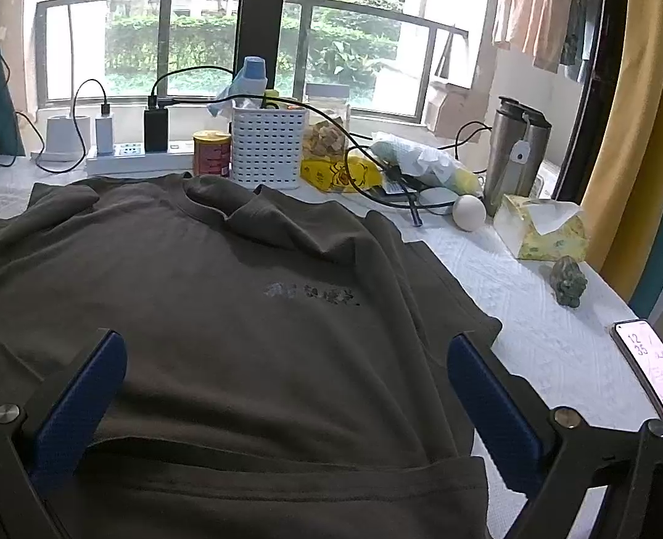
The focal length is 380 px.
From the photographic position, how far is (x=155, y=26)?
1.462 meters

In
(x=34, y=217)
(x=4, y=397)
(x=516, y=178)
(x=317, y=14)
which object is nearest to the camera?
(x=4, y=397)

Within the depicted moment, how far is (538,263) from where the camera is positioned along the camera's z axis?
417mm

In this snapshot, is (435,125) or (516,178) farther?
(435,125)

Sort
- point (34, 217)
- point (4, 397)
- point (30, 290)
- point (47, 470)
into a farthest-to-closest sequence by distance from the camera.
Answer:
point (34, 217) > point (30, 290) > point (4, 397) > point (47, 470)

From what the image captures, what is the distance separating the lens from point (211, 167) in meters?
0.491

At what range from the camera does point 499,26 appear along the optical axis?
1.241 m

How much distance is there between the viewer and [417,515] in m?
0.173

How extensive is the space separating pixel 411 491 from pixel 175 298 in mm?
227

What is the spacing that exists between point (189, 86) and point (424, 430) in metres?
2.021

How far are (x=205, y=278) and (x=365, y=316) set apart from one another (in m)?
0.141

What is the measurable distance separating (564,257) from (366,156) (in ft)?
0.975

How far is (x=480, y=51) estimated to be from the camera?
1.724 m

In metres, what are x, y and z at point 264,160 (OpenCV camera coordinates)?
(-0.085, -0.140, 0.471)

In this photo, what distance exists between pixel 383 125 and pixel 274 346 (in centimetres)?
199.6

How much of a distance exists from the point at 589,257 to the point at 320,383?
0.645 m

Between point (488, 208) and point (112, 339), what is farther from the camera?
point (488, 208)

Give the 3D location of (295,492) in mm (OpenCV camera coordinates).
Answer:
(-16, 120, 178)

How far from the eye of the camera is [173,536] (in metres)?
0.144

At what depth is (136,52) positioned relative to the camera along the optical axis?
151.6 centimetres

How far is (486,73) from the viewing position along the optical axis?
180.4cm

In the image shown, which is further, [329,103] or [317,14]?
[317,14]

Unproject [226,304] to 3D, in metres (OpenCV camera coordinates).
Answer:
(-0.084, 0.029, 0.297)
